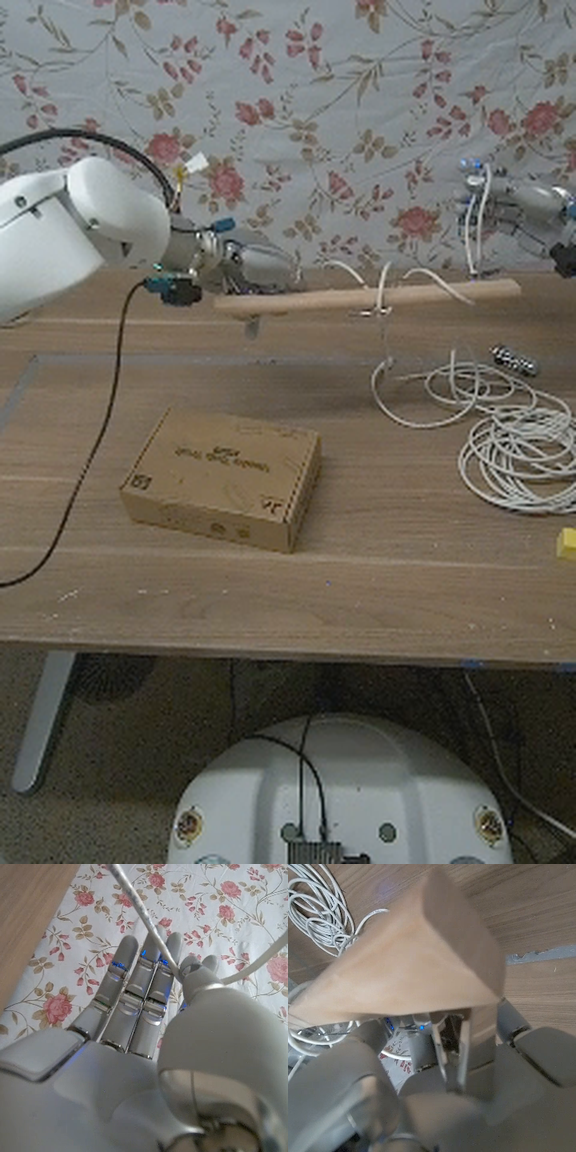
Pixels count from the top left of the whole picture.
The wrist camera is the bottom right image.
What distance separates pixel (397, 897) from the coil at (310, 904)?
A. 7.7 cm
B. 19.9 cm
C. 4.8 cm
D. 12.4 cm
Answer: B. 19.9 cm
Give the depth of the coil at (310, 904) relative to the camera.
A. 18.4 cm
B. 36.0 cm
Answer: B. 36.0 cm
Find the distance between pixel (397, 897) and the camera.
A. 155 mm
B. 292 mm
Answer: B. 292 mm
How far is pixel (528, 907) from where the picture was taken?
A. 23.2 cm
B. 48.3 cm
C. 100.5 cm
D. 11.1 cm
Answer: A. 23.2 cm
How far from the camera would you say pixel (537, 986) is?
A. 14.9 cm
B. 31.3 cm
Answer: B. 31.3 cm
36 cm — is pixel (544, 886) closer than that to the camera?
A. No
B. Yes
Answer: B. Yes
